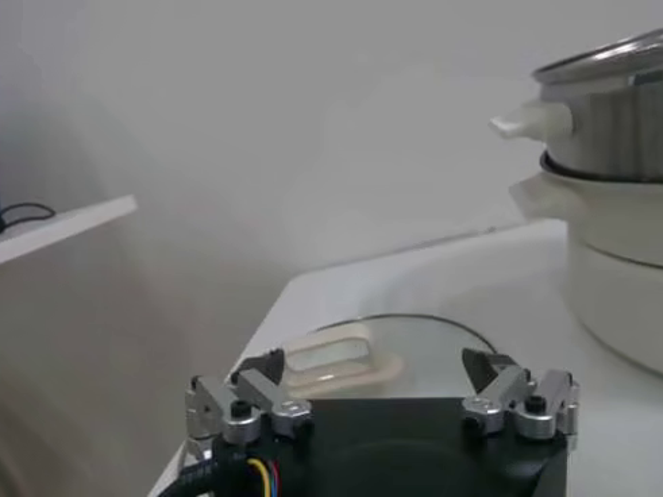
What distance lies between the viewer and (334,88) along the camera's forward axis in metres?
0.652

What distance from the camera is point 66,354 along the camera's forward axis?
0.928m

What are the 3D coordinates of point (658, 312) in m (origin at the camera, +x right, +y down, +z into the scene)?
(0.198, 0.039, 0.260)

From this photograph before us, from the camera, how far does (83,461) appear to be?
3.388 ft

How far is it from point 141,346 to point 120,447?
289 millimetres

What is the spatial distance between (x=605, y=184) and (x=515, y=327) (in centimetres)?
18.4

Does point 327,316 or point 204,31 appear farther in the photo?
point 204,31

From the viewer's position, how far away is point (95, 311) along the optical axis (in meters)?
0.875

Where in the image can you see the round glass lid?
(374, 346)

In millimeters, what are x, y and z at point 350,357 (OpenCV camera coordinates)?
(16, 88, 360)

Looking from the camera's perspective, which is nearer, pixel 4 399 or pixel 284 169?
pixel 284 169

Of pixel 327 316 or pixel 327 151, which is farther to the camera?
pixel 327 151

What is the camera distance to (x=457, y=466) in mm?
125

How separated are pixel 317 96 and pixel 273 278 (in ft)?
1.015

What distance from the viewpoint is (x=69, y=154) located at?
77.3cm

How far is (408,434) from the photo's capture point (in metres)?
0.141

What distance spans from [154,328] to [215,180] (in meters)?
0.330

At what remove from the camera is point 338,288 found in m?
0.643
